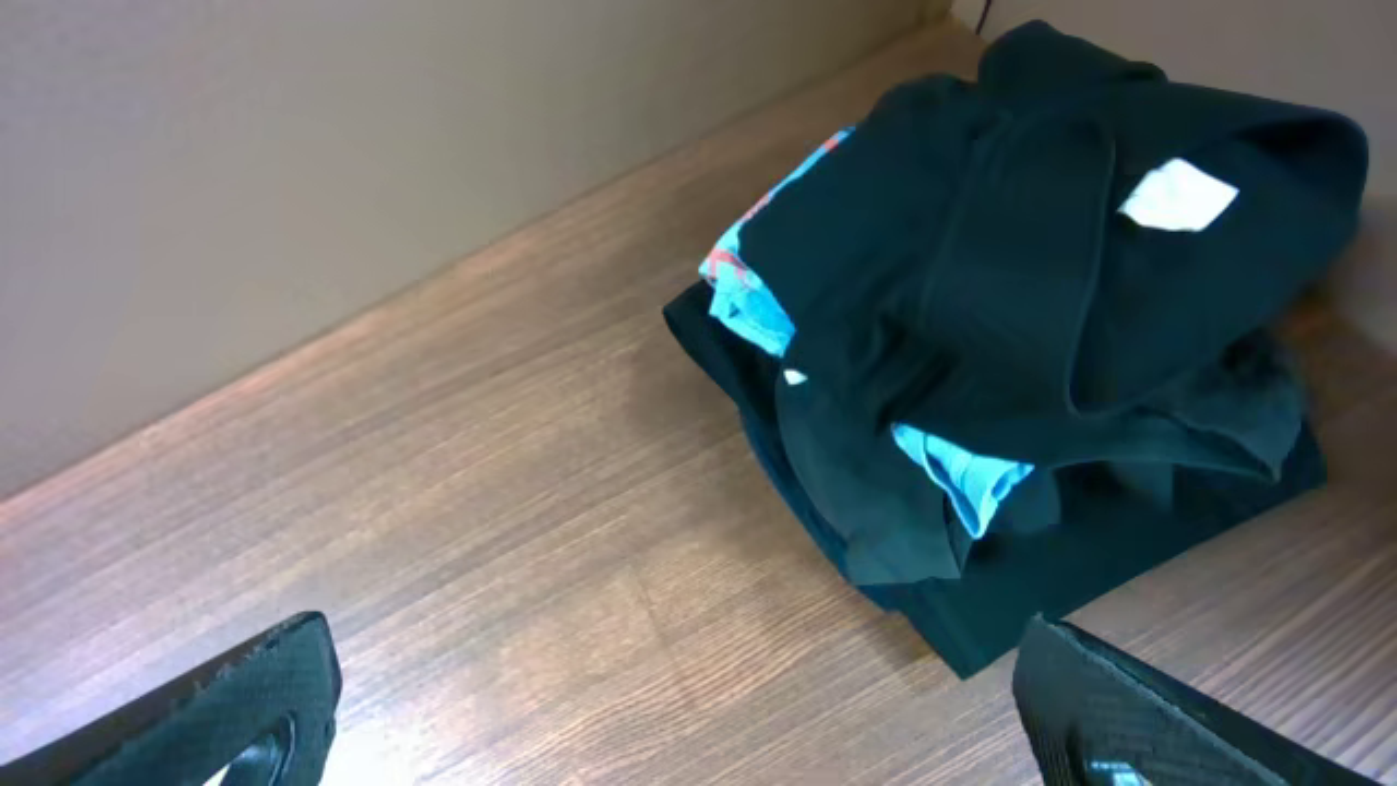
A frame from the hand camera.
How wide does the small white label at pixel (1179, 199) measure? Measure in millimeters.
28 mm
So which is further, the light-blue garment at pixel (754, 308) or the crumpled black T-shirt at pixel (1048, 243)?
the light-blue garment
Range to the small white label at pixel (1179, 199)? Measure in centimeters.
26.5 cm
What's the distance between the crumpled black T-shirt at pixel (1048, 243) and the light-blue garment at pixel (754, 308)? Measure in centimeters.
16.9 cm
